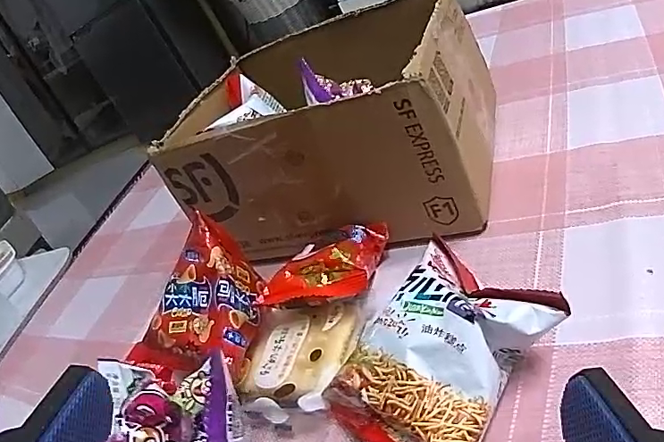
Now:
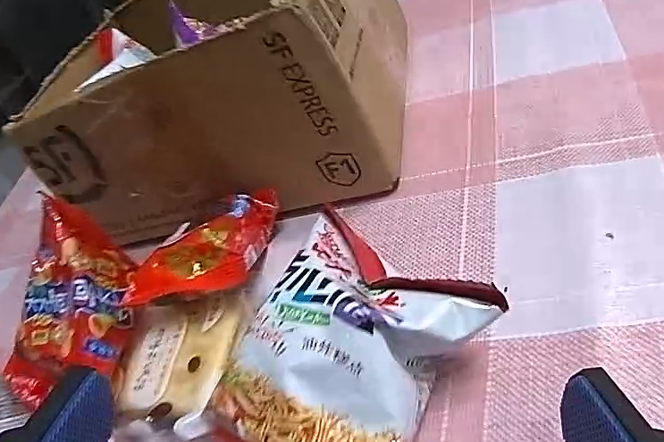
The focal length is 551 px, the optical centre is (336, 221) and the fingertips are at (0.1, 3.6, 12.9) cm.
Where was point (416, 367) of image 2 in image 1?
[500, 358]
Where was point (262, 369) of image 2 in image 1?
[386, 349]
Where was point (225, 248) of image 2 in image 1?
[351, 264]
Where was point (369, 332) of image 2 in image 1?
[472, 322]
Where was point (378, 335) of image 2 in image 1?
[477, 325]
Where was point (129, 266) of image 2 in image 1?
[256, 277]
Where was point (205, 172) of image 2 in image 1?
[330, 205]
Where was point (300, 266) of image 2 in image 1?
[419, 276]
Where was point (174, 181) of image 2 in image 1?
[301, 211]
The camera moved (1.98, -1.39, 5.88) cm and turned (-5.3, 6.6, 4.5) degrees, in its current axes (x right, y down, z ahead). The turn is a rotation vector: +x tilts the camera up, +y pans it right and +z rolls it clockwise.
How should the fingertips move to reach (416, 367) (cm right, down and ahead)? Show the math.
Same point in image 1: (500, 358)
Lens distortion: small
Without the rotation = (500, 358) rotated by (5.3, -6.6, -4.5) degrees = (438, 292)
Shift in y = 292 - 367 = -75 px
Pixels from centre = 292 - 221 = 71 px
Depth = (focal length · move down - pixels from centre · move ahead) / shift = (551 · (-1.39) - 71 · 5.88) / (-75) = (-765.89 - 417.48) / (-75) = -1183.37 / (-75) = 15.8 cm
Right of the camera ≈ 2.4 cm
Down from the camera ≈ 4.3 cm
Offset = (right, down, depth) - fingertips = (2.4, 4.3, 15.8) - (0.1, 3.6, 12.9) = (2.3, 0.7, 2.9) cm
If I closed now, would that point be between the fingertips? no
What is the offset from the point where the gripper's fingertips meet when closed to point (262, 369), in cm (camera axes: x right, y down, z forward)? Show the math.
Same point in image 1: (386, 349)
Lens distortion: small
Without the rotation = (386, 349) rotated by (5.3, -6.6, -4.5) degrees = (330, 294)
Shift in y = 294 - 369 = -75 px
Pixels from centre = 294 - 221 = 73 px
Depth = (focal length · move down - pixels from centre · move ahead) / shift = (551 · (-1.39) - 73 · 5.88) / (-75) = (-765.89 - 429.24) / (-75) = -1195.13 / (-75) = 15.9 cm
Right of the camera = (x - centre x) · depth / focal length = (262 - 336) · 15.9 / 551 = -2.1 cm
Down from the camera = (y - centre y) · depth / focal length = (369 - 221) · 15.9 / 551 = 4.3 cm
Offset = (right, down, depth) - fingertips = (-2.1, 4.3, 15.9) - (0.1, 3.6, 12.9) = (-2.2, 0.7, 3.0) cm
If I closed now, would that point be between the fingertips? no
